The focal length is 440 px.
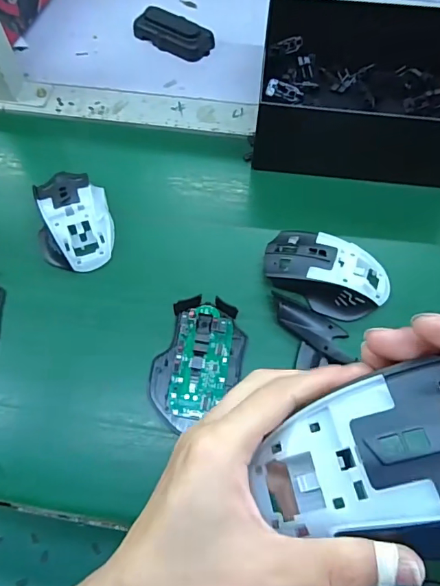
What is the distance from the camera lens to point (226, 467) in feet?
0.589

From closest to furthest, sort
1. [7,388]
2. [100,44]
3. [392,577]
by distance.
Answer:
[392,577]
[7,388]
[100,44]

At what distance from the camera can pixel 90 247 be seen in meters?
0.430

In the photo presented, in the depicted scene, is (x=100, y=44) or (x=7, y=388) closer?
(x=7, y=388)

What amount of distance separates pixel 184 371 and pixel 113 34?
47.6cm

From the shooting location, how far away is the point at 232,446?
0.600 feet

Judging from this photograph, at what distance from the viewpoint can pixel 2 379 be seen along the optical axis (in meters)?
0.380

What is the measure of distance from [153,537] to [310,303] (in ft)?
0.879

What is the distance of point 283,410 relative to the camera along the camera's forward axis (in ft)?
0.621

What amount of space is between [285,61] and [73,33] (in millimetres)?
288

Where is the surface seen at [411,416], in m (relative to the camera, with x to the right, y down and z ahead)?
(0.072, 0.046, 0.171)

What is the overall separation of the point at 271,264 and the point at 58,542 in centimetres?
28.3

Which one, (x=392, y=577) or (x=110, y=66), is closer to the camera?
(x=392, y=577)

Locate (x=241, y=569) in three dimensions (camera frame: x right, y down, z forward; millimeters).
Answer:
(8, 100, 165)

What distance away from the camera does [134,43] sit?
572mm

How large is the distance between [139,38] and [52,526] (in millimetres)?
569

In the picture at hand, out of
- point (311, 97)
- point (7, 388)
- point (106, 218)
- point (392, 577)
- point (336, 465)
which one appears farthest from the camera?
point (311, 97)

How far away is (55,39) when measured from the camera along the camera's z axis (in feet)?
1.852

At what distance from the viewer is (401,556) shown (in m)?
0.156

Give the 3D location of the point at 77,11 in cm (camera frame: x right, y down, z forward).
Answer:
(-19.9, -39.2, 59.5)

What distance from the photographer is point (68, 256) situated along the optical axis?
0.411m

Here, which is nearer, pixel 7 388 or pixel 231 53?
pixel 7 388

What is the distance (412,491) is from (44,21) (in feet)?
2.218
